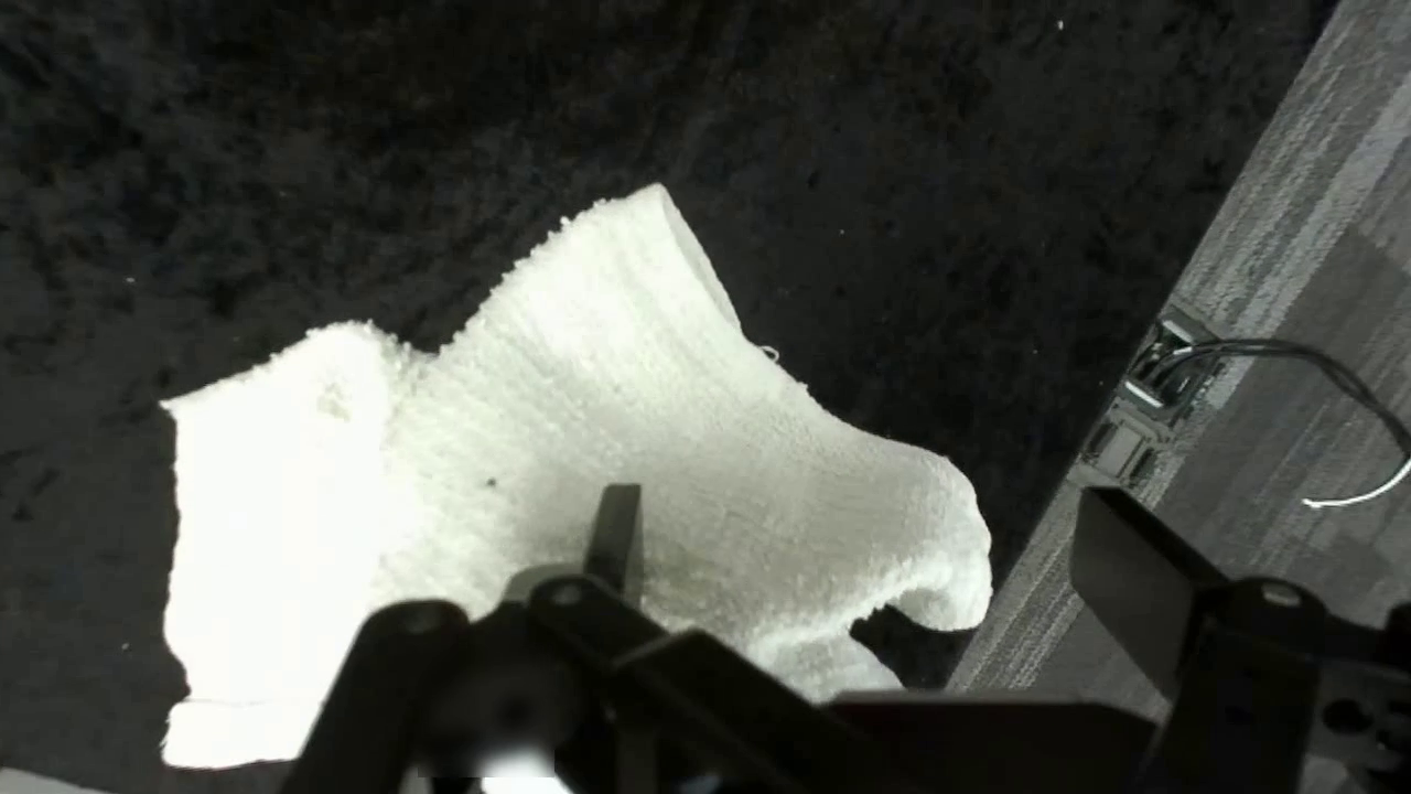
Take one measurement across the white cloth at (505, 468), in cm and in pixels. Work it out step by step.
Physical span ~ 17.4 cm
Endpoints: (176, 508), (855, 427)
Span in the image = sqrt((855 - 176)**2 + (508 - 427)**2) = 684 px
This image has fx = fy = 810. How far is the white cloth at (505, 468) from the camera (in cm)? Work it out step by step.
Depth = focal length * physical span / span in the image = 810 * 17.4 / 684 = 20.6 cm
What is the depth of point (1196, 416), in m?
1.32
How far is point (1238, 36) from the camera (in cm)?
22.1
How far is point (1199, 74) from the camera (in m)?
0.22
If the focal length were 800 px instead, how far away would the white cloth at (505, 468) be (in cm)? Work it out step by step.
Depth = focal length * physical span / span in the image = 800 * 17.4 / 684 = 20.4 cm
